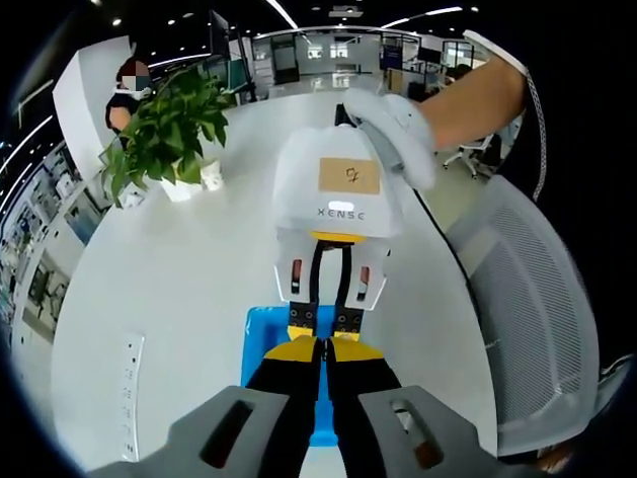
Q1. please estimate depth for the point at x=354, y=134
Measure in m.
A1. 0.091 m

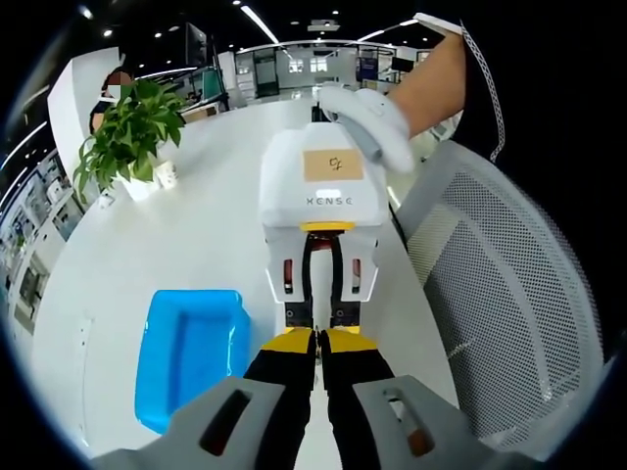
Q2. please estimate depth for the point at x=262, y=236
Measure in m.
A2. 0.315 m

